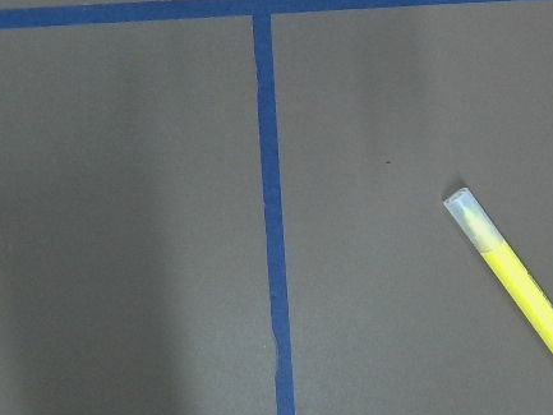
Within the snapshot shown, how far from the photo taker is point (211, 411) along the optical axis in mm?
339

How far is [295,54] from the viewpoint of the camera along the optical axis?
323 millimetres

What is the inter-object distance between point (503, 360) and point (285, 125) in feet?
0.61

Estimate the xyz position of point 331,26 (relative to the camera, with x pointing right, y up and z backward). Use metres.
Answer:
(0.030, 0.100, -0.322)

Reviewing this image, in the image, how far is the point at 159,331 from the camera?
334 millimetres

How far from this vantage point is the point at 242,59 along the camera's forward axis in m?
0.32

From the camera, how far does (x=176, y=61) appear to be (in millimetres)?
321

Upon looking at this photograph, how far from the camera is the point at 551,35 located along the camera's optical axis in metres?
0.33

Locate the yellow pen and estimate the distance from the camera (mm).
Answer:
(521,286), 332 mm

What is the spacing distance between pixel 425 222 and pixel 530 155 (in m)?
0.07

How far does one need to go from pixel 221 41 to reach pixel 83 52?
0.07 metres

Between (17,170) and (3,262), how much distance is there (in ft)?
0.17

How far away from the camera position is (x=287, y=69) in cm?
32.4

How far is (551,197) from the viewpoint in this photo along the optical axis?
0.34m

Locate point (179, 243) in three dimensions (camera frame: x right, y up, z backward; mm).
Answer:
(-54, -20, -330)
